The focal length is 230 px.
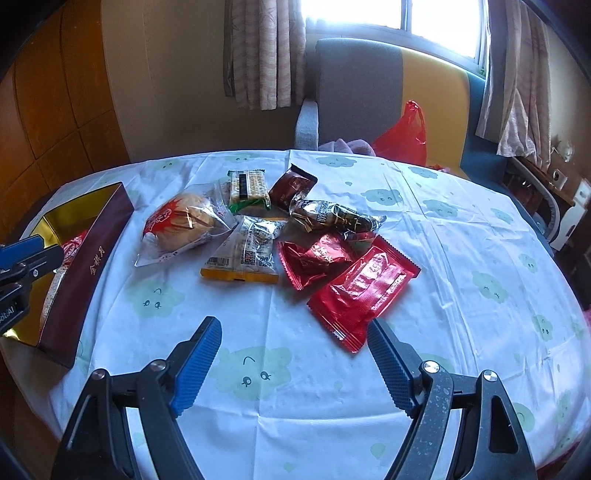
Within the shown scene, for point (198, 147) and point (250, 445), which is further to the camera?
point (198, 147)

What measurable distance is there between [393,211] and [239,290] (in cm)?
23.3

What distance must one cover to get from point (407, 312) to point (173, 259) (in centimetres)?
25.7

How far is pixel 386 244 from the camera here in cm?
23.8

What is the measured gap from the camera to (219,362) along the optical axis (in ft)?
0.538

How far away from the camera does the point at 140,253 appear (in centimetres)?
21.5

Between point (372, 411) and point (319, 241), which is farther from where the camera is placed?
point (319, 241)

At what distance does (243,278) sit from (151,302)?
0.103 m

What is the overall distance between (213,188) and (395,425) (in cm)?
36.1

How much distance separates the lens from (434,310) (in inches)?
7.60

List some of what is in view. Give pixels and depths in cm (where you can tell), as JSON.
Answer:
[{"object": "orange-edged packet", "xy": [248, 255], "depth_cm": 21.2}, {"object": "cloud-print cloth", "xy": [462, 229], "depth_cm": 27.5}, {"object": "maroon outer wall", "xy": [85, 281]}, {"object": "red plastic bag", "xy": [406, 137], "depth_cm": 54.1}, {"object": "flat red packet", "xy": [364, 292], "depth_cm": 19.5}]

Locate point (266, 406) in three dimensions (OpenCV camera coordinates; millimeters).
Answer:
(-20, 110, 141)

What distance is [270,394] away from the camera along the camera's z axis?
0.148m

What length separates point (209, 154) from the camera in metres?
0.417

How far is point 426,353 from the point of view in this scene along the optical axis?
16.5 cm

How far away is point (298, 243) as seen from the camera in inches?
9.94

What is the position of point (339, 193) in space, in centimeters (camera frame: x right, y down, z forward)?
(6.7, -9.4, 32.1)

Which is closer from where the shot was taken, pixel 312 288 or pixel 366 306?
pixel 366 306
